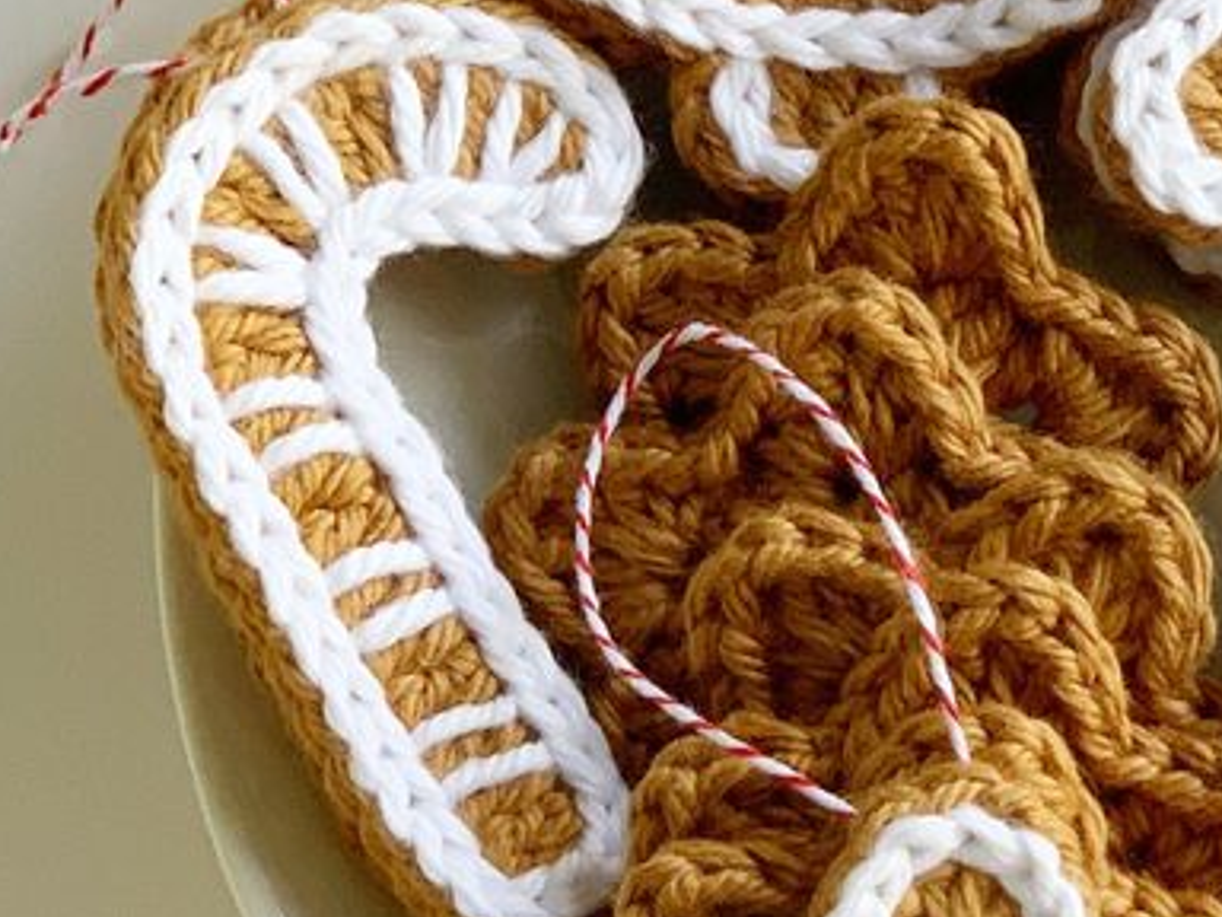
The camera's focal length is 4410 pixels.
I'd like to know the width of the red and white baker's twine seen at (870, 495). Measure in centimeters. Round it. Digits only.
3
